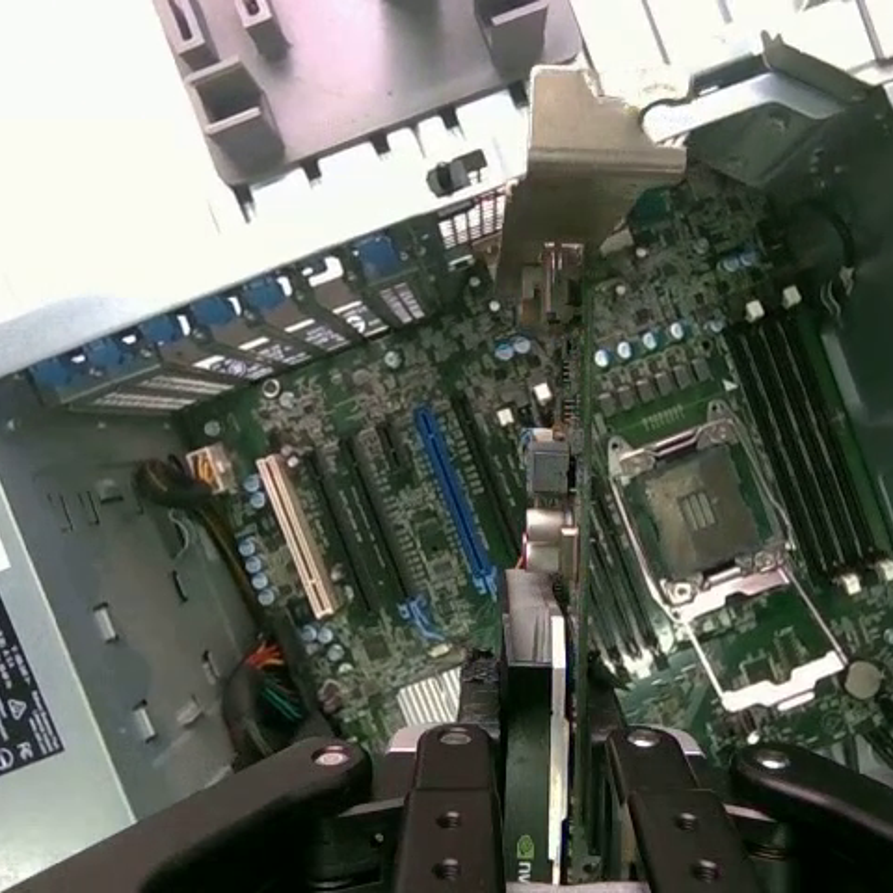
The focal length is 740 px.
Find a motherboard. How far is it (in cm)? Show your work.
Position in the image: (752, 614)
Endpoints: (300, 650), (845, 421)
Size in the image = √((845 - 300)² + (650 - 421)²) = 591 px
Physical size ≈ 30.7 cm
Depth = focal length · physical size / size in the image = 740 · 30.7 / 591 = 38.4 cm
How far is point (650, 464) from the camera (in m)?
0.38
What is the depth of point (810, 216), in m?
0.34
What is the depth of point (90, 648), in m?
0.25
